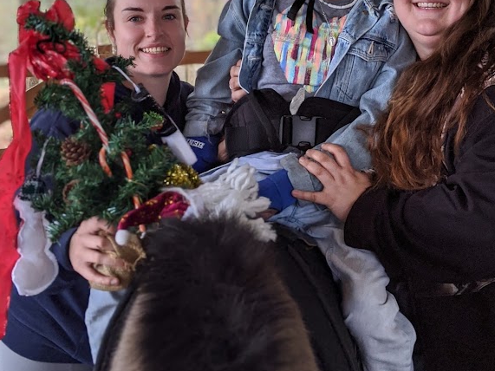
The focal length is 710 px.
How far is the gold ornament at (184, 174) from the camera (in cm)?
143.2
